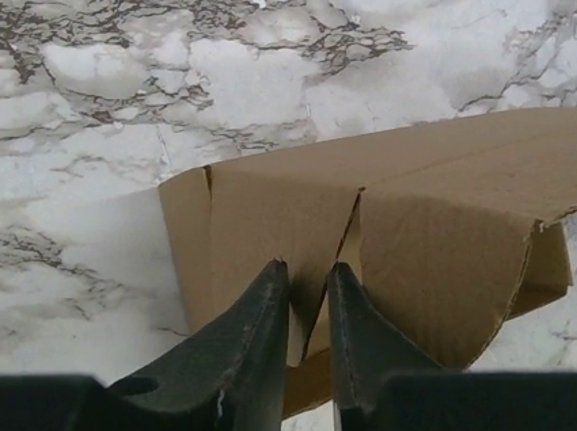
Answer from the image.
1. Align with the paper box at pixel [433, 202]: left or right?
right
